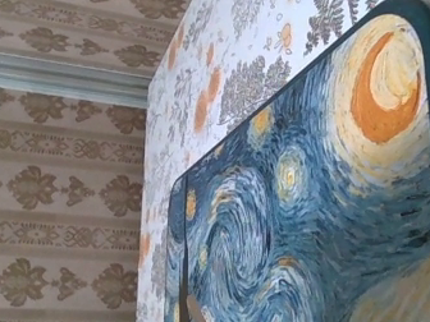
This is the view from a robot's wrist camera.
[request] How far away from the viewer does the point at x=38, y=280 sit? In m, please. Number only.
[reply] 0.728
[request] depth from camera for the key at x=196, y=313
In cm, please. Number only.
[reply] 17.6
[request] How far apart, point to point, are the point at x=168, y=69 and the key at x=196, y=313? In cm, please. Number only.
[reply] 50.3
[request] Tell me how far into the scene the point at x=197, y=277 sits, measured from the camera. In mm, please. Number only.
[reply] 179
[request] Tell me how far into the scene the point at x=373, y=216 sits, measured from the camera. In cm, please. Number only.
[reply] 8.7
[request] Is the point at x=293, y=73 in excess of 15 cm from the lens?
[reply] Yes
